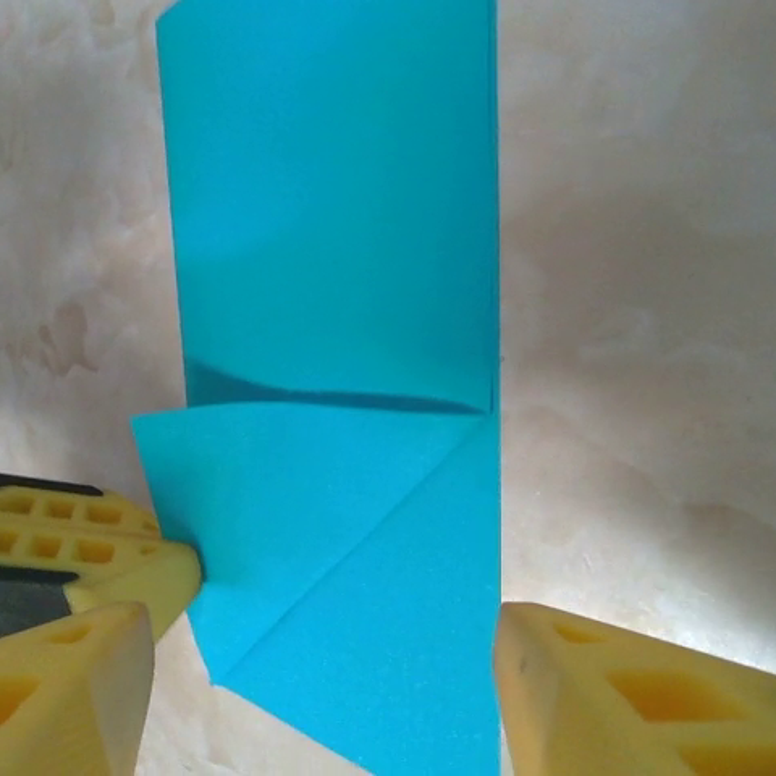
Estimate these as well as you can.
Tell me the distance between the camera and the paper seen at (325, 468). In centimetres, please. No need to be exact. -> approx. 15 cm
